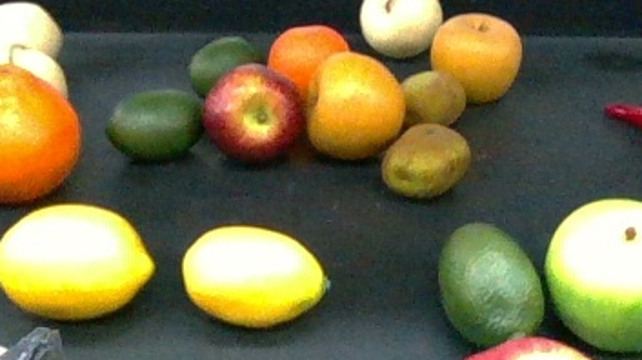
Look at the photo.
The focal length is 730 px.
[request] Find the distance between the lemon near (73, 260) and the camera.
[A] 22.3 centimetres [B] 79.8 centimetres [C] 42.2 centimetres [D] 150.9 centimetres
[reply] C
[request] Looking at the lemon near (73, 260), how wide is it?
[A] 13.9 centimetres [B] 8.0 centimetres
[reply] B
